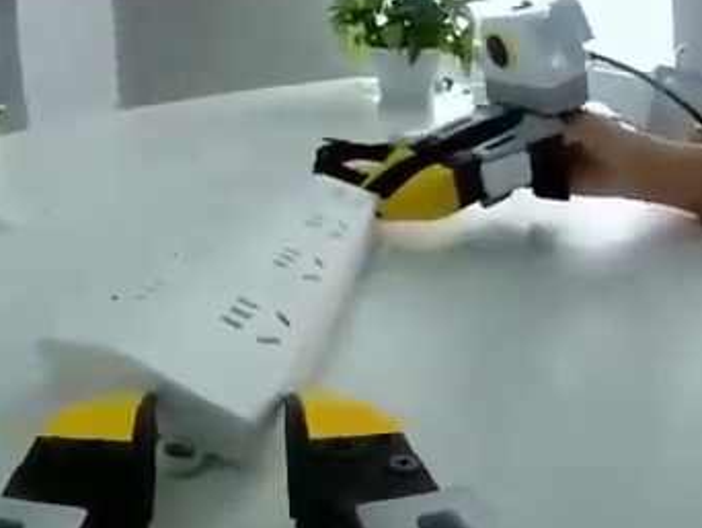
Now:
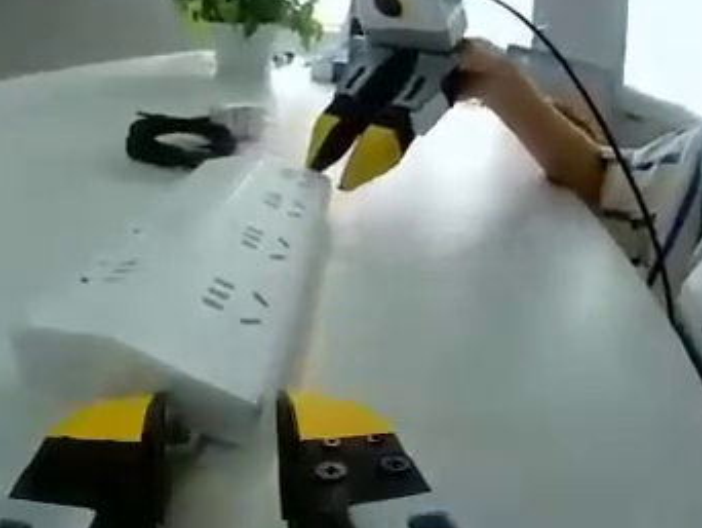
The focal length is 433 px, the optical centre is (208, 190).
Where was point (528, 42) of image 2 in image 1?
[672, 61]
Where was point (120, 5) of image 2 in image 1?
[273, 31]
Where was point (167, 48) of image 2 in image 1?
[322, 74]
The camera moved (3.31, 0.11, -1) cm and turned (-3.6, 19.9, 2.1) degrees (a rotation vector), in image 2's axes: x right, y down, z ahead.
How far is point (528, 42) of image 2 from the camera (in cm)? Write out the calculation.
In image 1: (672, 61)
Lens distortion: too large to triangulate
Depth ≈ 175.0 cm
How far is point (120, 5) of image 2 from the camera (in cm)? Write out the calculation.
In image 1: (273, 31)
Lens distortion: too large to triangulate
Depth ≈ 248.5 cm
